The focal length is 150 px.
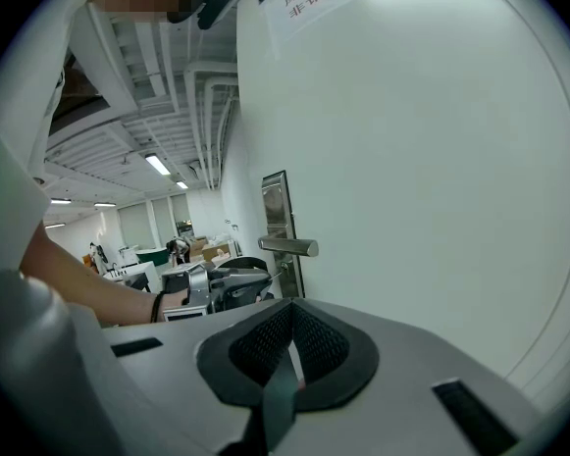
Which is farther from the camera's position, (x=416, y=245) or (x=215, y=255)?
(x=215, y=255)

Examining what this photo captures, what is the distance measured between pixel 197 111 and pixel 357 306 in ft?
7.19

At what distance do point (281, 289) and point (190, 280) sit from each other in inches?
8.73

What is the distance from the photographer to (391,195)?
0.14m

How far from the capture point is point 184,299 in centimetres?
17.3

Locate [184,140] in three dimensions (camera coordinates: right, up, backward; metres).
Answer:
(-1.873, 1.601, -2.209)

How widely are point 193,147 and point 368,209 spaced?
3.53m

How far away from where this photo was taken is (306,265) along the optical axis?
0.28 metres

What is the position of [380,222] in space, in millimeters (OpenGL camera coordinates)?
(117, 7, -161)

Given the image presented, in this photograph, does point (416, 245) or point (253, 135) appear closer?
point (416, 245)

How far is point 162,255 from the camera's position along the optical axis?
4072 millimetres

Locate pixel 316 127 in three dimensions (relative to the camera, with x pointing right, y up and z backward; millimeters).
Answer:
(46, 149, -191)

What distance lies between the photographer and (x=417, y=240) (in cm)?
13.1

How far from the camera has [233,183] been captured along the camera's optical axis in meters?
2.31

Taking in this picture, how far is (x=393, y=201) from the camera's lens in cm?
14.3

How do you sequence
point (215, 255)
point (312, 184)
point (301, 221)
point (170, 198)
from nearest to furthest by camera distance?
point (312, 184) → point (301, 221) → point (215, 255) → point (170, 198)

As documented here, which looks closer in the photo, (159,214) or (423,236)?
(423,236)

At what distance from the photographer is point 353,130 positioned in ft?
0.51

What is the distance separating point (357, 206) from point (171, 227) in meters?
6.24

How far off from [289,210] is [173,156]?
3622mm

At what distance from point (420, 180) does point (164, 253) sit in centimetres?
583.6

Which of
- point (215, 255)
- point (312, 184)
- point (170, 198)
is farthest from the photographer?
point (170, 198)

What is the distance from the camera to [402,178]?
0.425ft
